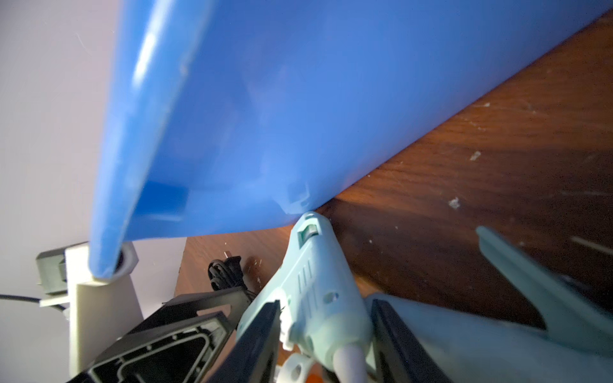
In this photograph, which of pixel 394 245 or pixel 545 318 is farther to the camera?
pixel 394 245

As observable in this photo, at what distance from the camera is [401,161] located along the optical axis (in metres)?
0.134

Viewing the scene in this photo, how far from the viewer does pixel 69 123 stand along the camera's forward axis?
358mm

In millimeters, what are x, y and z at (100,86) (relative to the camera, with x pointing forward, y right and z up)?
(371, -376, 172)

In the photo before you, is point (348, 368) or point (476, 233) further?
point (476, 233)

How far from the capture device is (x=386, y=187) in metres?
0.139

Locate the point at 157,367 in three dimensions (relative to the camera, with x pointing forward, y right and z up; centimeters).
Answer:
(14.2, -10.6, -10.8)

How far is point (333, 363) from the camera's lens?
0.071m

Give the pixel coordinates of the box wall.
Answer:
(298, 100)

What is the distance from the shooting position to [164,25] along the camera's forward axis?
3.8cm

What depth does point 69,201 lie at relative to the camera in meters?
0.375

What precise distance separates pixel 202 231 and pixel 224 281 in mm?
107

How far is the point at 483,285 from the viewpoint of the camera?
97 mm

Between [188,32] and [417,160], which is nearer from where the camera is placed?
[188,32]

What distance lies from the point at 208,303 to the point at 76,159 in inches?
15.95

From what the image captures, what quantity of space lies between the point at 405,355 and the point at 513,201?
0.079m

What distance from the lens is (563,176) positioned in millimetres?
84

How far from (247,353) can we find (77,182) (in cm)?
51.3
